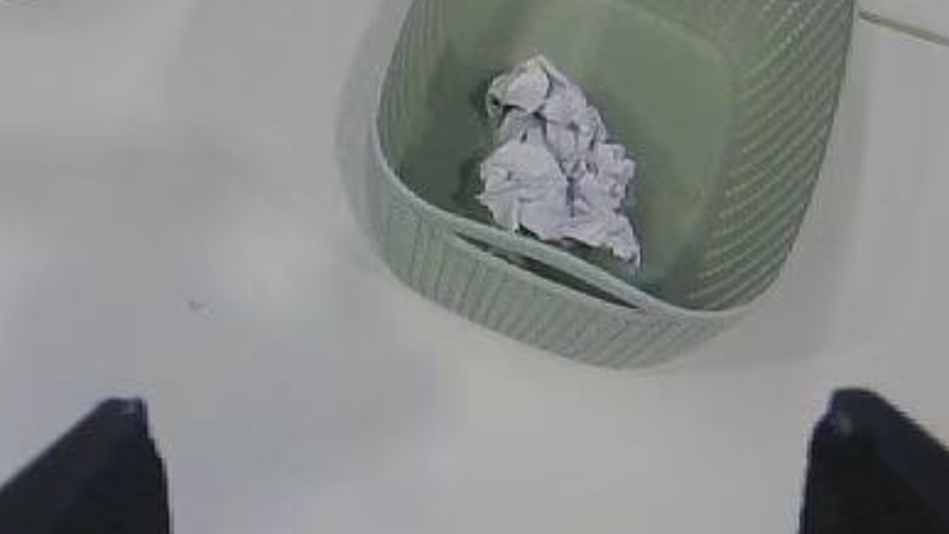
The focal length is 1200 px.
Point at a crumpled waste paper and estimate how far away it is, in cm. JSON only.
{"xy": [560, 155], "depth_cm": 45.7}
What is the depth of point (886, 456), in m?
0.101
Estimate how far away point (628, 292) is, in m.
0.378
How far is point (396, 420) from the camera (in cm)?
43.9
